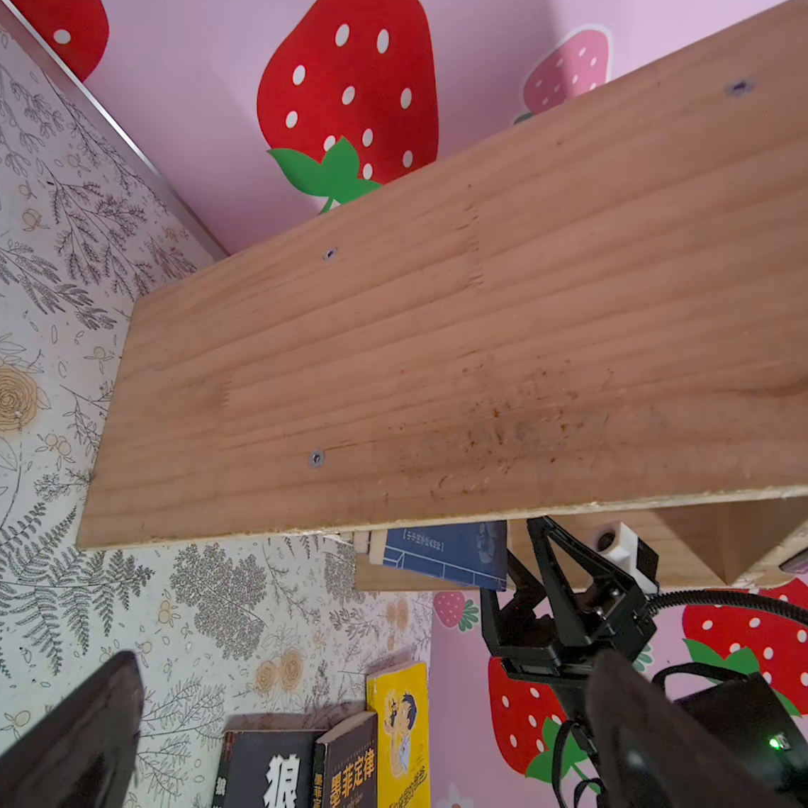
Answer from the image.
What distance is the navy book at 452,552 from the robot's fingertips in centimeters?
About 22.6 cm.

